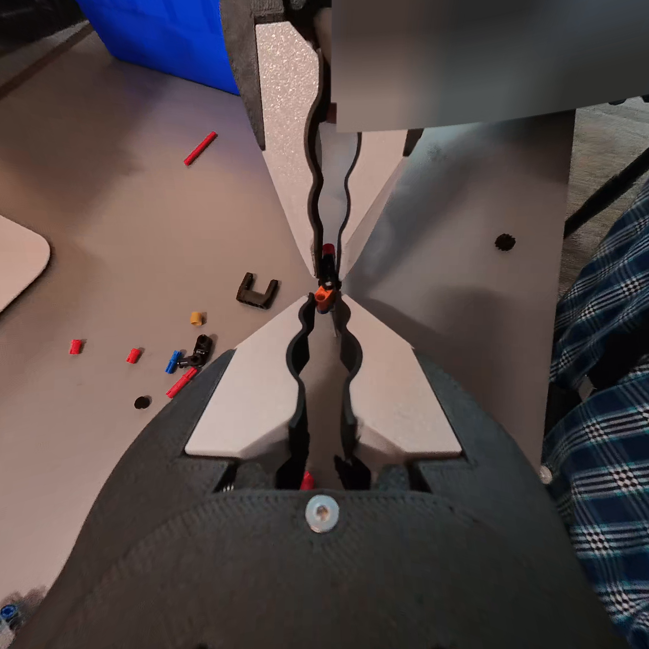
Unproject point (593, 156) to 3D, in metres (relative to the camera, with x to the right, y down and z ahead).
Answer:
(1.269, -0.793, 1.286)

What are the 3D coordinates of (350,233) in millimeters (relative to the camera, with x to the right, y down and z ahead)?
(13, -44, 130)

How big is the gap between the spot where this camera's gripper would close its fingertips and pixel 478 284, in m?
0.129

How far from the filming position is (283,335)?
0.101m

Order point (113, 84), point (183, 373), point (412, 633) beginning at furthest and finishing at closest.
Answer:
point (113, 84)
point (183, 373)
point (412, 633)

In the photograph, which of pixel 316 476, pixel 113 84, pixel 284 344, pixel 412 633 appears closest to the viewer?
pixel 412 633

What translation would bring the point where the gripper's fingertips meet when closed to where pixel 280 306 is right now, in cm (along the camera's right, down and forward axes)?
(-3.3, 0.2, 5.0)

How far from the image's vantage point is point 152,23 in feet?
0.865

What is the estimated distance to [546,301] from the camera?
20.0cm

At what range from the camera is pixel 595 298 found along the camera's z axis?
161 millimetres

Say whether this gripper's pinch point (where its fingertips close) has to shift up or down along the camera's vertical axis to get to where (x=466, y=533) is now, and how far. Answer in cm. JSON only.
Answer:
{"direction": "down", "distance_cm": 5.1}

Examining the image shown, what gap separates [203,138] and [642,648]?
426 millimetres

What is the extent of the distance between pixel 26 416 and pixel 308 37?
0.857 feet

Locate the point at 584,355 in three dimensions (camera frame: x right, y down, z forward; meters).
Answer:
(0.152, 0.018, 0.159)

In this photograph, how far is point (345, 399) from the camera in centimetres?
7.6

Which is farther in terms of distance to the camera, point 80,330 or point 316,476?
point 80,330

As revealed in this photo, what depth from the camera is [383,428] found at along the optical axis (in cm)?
6.8

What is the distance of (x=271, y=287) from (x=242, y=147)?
0.166 metres

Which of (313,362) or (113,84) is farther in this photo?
(113,84)

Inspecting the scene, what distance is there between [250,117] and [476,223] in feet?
0.633

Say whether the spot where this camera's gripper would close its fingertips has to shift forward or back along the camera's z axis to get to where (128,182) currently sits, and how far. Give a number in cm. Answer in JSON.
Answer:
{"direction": "forward", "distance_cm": 9.8}

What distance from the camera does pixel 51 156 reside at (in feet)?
0.862

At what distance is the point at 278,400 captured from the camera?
7.6cm

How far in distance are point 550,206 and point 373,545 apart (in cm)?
29.8

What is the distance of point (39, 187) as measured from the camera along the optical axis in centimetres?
24.8

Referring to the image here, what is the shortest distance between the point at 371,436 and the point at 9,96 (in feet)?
1.667

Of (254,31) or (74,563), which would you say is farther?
(254,31)
